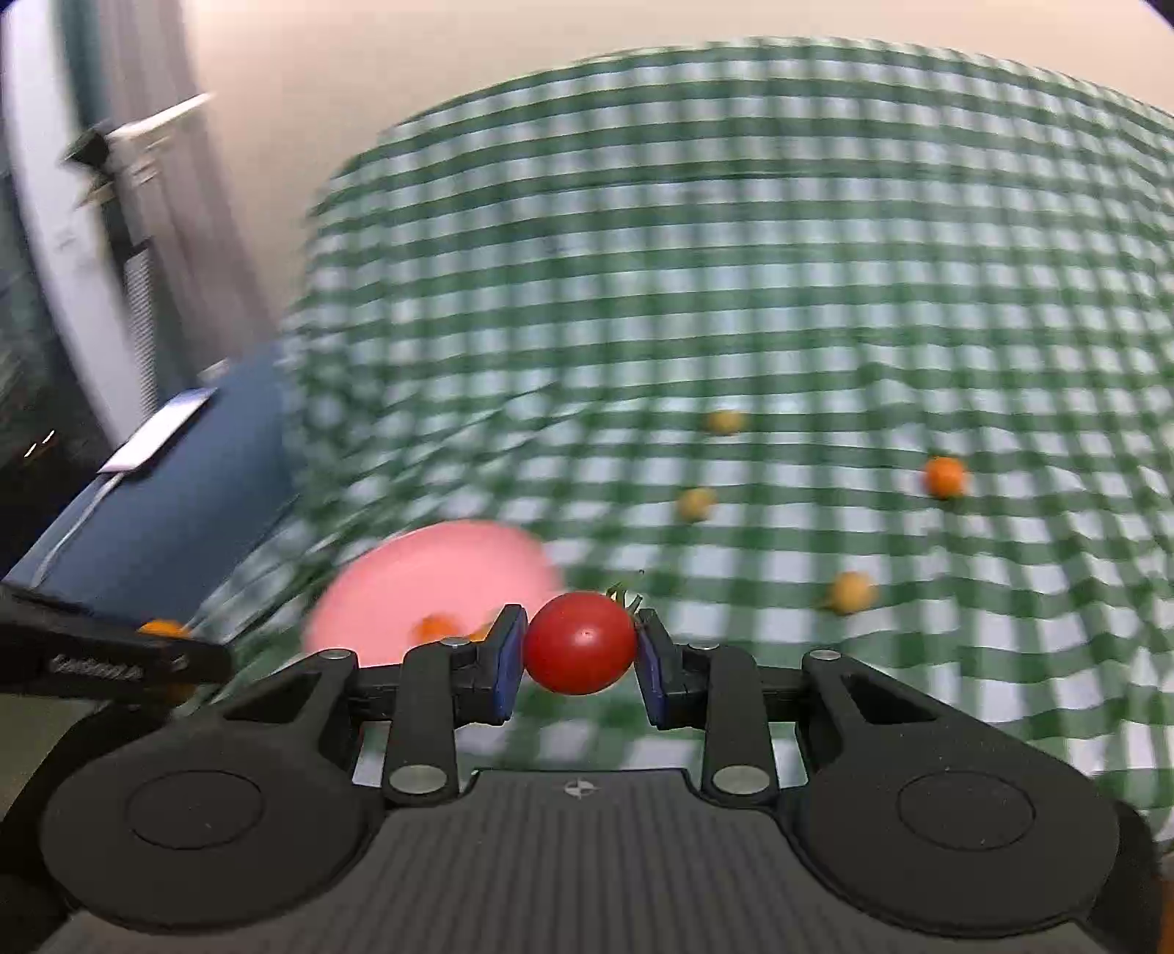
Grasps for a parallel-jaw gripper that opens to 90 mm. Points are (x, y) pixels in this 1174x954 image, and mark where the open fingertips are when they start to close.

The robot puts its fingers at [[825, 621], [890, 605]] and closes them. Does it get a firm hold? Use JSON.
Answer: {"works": false, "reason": "slips"}

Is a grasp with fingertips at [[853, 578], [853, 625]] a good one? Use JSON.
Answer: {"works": true}

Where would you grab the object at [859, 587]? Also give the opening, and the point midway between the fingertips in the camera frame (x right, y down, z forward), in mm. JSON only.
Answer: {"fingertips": [[814, 591], [892, 608]], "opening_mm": 59, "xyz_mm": [190, 77, 344]}

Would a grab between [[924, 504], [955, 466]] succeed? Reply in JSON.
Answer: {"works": true}

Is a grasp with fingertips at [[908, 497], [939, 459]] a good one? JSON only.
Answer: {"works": false, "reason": "slips"}

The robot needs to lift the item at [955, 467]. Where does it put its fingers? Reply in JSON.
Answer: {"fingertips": [[911, 494], [977, 473]]}

